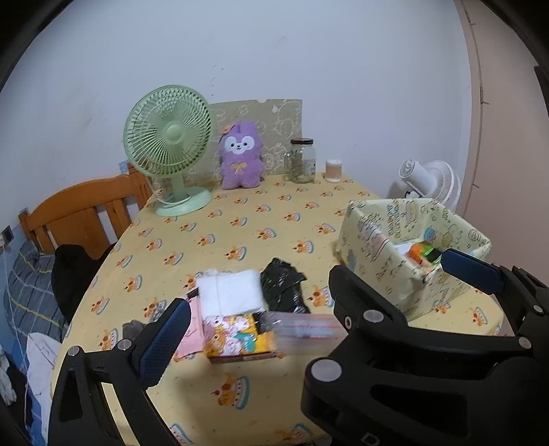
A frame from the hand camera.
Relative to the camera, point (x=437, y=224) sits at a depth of 30 centimeters.
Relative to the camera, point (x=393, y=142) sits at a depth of 75 centimeters.
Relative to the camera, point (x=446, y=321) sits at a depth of 21 centimeters.
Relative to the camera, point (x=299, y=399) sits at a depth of 16 centimeters.
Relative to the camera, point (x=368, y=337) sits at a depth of 6 centimeters.
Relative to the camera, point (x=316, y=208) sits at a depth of 50 centimeters.
